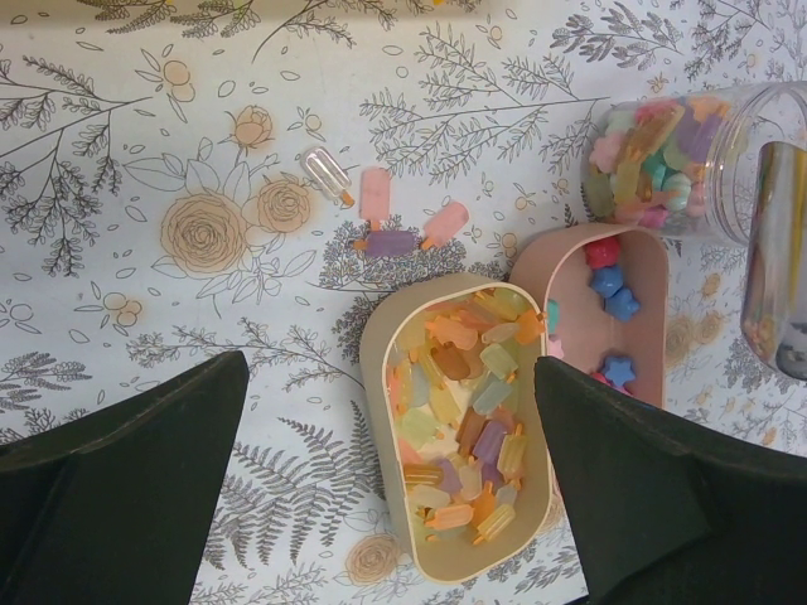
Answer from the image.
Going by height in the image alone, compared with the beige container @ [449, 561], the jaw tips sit higher.
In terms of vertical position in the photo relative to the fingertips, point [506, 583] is further down.
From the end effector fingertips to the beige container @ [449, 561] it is 0.22 metres.
